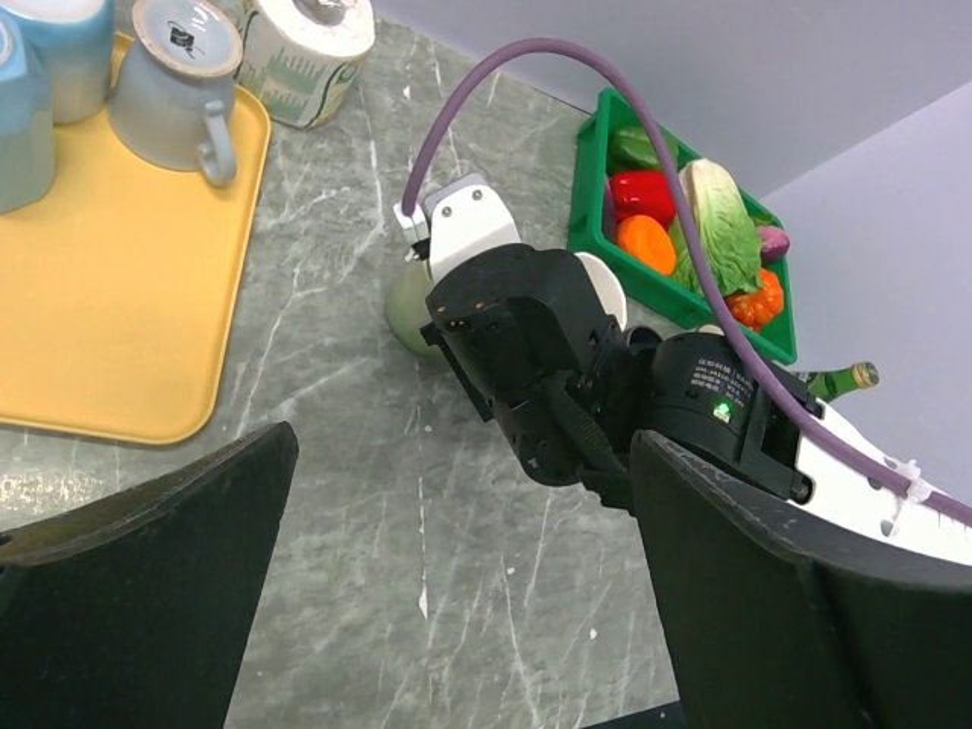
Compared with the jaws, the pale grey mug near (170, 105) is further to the left in the image.
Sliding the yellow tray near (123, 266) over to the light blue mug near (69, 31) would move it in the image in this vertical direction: up.
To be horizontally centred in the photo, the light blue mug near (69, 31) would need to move right.
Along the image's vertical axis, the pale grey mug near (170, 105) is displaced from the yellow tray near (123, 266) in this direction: up.
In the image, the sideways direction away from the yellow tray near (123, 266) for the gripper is right.
